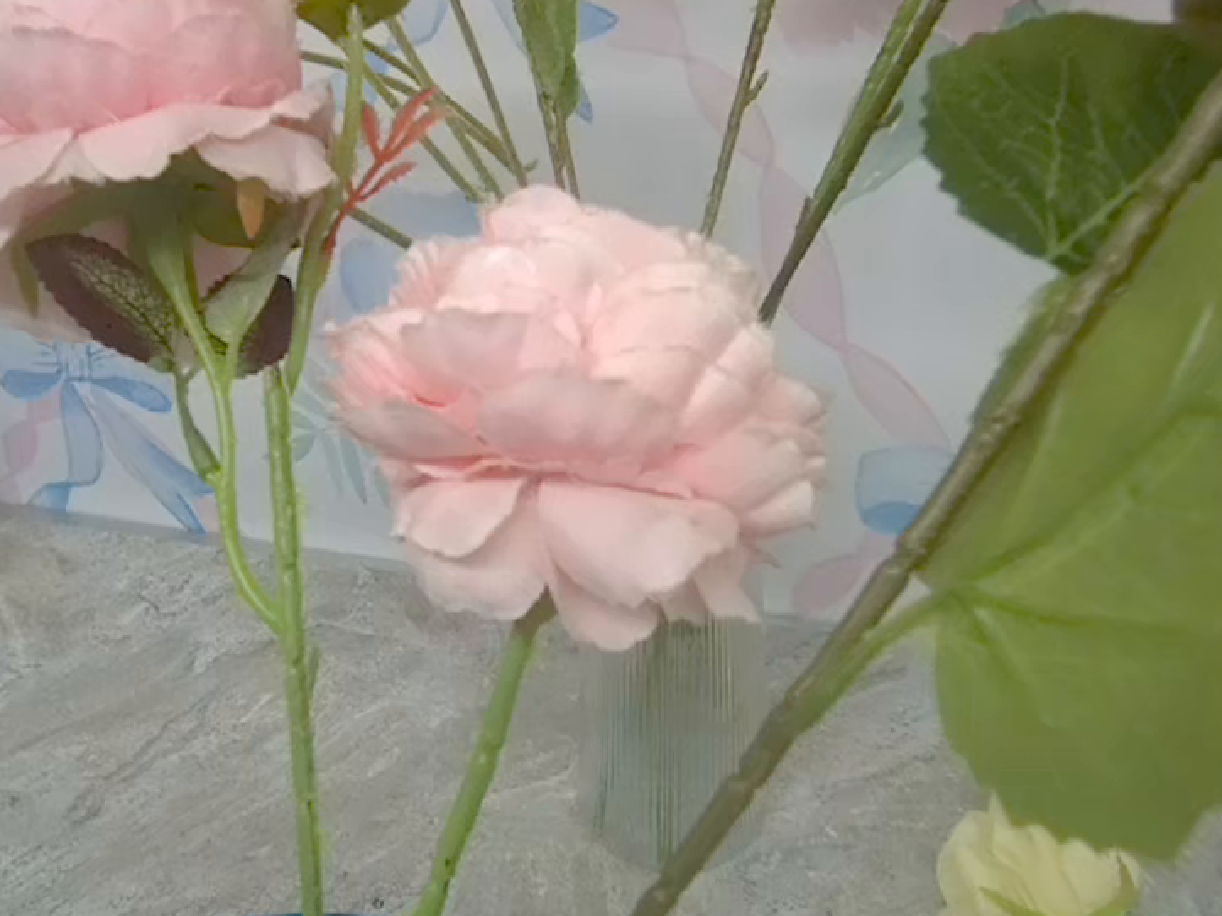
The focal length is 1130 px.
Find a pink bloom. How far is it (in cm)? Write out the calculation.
Location: (590, 431)
Opposite edges: (483, 224), (686, 617)
Apparent size = sqrt((686 - 483)^2 + (617 - 224)^2) = 442 px
Actual size: about 5.9 cm
Distance from the camera = focal length * actual size / apparent size = 1130 * 5.9 / 442 = 15.1 cm
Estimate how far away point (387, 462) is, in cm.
17.3
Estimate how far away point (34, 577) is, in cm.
70.9
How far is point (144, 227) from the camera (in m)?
0.20
